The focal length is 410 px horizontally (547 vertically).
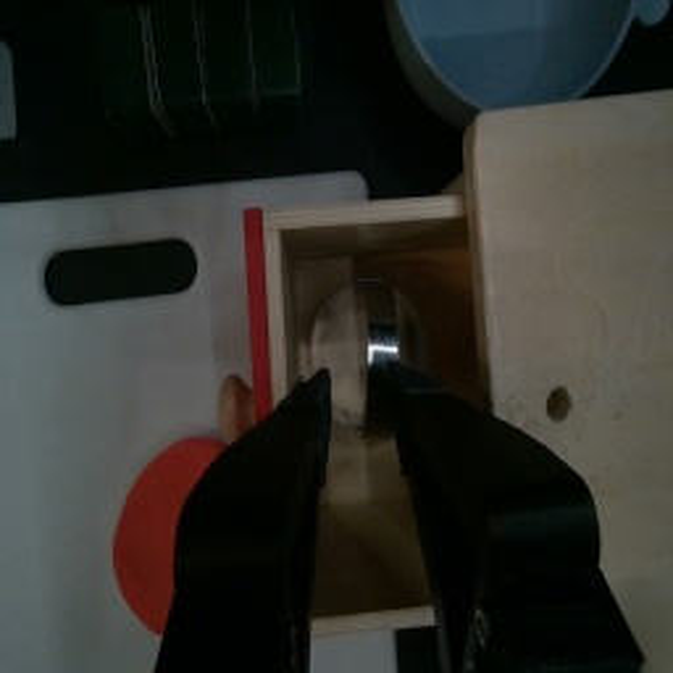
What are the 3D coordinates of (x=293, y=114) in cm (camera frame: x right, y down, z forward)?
(-2.1, -8.4, 20.6)

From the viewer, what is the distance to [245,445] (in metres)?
0.092

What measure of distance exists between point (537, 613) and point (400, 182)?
0.624ft

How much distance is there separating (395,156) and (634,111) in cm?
11.8

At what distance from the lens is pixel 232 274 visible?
220 mm

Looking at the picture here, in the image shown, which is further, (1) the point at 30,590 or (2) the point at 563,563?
(1) the point at 30,590

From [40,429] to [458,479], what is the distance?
0.224 metres

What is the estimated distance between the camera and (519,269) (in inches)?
5.09

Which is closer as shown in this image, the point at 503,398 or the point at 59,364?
the point at 503,398

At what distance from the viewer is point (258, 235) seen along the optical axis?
0.443 ft

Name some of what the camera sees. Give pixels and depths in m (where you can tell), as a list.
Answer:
- pale wooden box [566, 290]: 0.130 m
- round metal cutter [369, 350]
- white cutting board [119, 329]: 0.217 m

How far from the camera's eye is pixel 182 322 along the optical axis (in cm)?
21.9

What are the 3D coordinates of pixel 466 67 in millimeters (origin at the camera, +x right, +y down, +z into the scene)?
(75, -114, 230)

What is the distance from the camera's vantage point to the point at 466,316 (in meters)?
0.226

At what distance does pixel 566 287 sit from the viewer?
130mm

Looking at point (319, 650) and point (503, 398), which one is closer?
point (503, 398)

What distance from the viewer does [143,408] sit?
218 mm

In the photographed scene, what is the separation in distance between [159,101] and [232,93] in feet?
0.108
